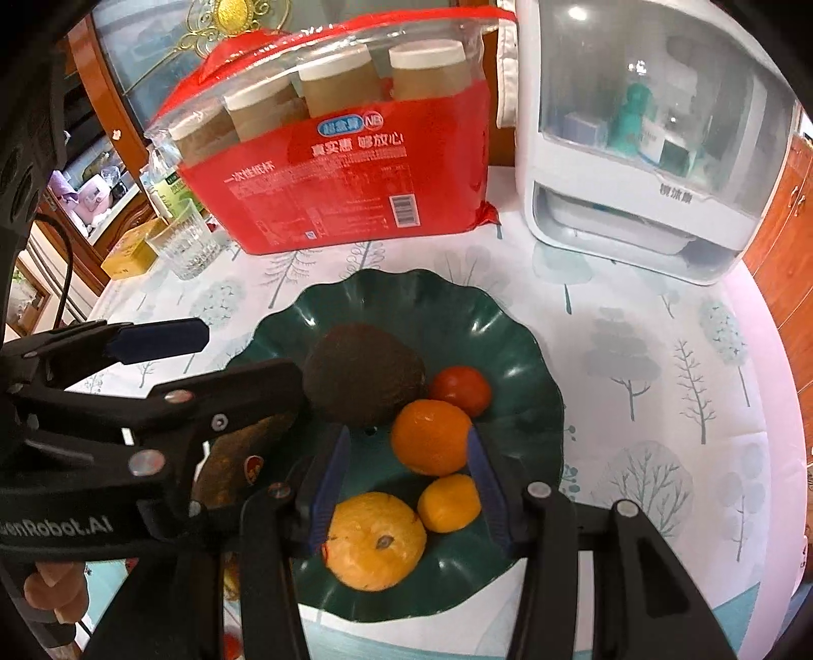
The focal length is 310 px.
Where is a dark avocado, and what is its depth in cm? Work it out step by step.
Location: (364, 373)
Opposite edges: (314, 410), (403, 343)
Size in the image = √((403 - 314)² + (410 - 343)²) = 111 px
Actual size ≈ 6.6 cm
Depth = focal length × actual size / size in the image = 310 × 6.6 / 111 = 18.4 cm
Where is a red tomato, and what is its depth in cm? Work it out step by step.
Location: (460, 389)
Opposite edges: (435, 375), (491, 401)
Size in the image = √((491 - 435)² + (401 - 375)²) = 62 px
Actual size ≈ 3.7 cm
Depth = focal length × actual size / size in the image = 310 × 3.7 / 62 = 18.5 cm
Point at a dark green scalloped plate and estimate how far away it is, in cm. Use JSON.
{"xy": [508, 325], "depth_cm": 20.2}
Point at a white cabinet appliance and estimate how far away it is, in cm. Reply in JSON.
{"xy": [646, 168], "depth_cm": 14.6}
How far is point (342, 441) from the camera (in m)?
0.106
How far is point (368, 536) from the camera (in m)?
0.122
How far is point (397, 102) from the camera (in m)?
0.164
